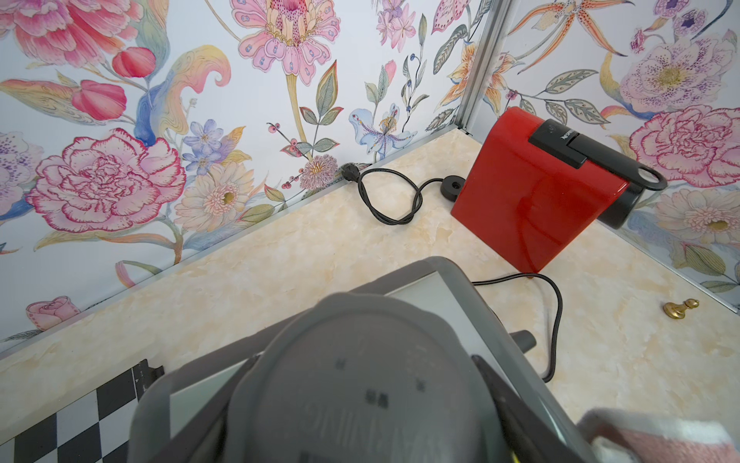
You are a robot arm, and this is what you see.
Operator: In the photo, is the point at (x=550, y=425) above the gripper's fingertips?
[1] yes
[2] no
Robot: 2
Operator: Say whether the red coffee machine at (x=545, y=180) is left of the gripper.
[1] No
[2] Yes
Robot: 1
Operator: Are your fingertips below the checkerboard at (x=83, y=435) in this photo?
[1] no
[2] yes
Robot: 1
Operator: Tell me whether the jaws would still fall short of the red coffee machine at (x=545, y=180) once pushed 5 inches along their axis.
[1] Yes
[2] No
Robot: 1
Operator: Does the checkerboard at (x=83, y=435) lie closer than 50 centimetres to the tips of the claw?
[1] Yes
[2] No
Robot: 1
